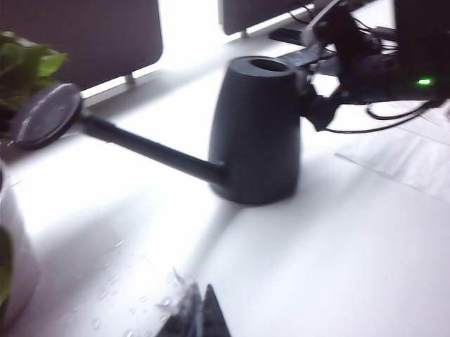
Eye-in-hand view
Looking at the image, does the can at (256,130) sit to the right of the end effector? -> yes
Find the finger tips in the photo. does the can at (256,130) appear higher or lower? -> higher
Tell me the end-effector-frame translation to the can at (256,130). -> right by 3.7 cm; down by 6.5 cm; forward by 29.3 cm
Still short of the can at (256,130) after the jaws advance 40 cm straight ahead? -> no
